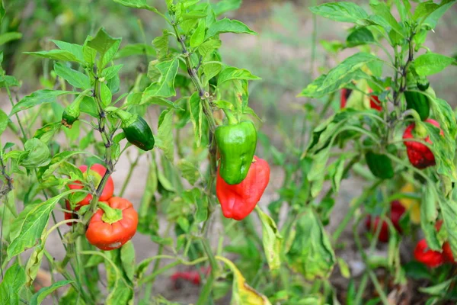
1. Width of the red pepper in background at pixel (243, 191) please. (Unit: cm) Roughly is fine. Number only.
7
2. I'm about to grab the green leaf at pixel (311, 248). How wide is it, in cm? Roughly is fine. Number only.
7
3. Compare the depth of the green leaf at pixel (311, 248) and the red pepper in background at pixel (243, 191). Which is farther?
green leaf
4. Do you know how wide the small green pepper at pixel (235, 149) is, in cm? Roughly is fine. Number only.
4
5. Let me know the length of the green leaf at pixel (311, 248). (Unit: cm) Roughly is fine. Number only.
11
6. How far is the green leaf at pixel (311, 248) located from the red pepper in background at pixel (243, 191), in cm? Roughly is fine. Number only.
25
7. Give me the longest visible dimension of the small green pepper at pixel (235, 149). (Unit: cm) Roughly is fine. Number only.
8
